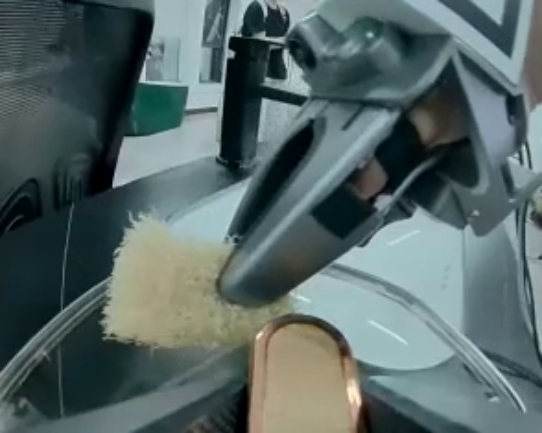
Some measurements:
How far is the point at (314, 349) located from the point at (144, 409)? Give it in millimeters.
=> Roughly 66 mm.
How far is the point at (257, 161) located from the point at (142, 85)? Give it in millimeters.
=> Roughly 2979 mm.
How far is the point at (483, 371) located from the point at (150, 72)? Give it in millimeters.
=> Roughly 4161 mm.
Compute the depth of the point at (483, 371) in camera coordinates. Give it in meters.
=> Roughly 0.143 m.
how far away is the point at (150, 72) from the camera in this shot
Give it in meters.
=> Roughly 3.357 m.
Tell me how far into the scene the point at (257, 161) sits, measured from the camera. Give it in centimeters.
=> Roughly 43.8 cm.
